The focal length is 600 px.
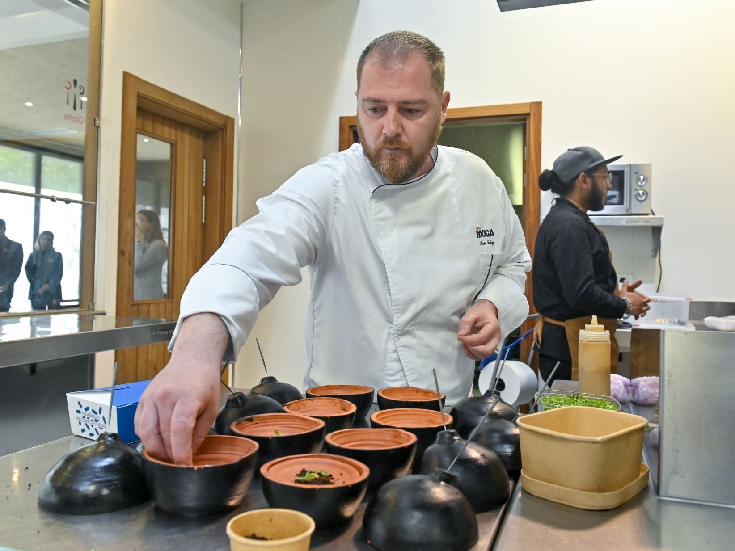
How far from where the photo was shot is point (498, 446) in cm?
90

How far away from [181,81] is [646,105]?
2.75 metres

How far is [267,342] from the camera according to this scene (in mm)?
4278

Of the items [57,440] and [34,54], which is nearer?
[57,440]

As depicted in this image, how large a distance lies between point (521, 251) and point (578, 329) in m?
1.02

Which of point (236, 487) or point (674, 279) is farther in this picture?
point (674, 279)

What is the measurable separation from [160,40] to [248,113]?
0.95 m

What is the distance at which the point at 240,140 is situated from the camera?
14.2 feet

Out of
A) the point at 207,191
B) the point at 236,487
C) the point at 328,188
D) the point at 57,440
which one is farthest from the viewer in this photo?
the point at 207,191

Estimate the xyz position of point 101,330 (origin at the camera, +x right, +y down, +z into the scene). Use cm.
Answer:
(-97, 20, 217)

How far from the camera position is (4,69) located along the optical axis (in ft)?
8.41

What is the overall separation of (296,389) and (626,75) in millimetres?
3210

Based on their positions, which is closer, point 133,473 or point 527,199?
point 133,473

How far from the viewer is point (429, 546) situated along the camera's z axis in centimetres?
62

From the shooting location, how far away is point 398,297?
1.48 metres

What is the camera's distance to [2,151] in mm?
2554

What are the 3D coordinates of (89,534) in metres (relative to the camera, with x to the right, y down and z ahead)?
(-0.31, 0.29, 0.67)

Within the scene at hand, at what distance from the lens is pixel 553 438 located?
0.81m

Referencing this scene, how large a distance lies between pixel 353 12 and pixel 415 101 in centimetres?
303

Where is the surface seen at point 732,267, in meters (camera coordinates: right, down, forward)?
(2.02, -0.04, 3.42)

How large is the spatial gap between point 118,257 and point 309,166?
2030 millimetres

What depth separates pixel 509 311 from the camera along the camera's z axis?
154cm

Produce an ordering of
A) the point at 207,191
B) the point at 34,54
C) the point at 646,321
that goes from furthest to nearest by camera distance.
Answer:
the point at 207,191, the point at 646,321, the point at 34,54
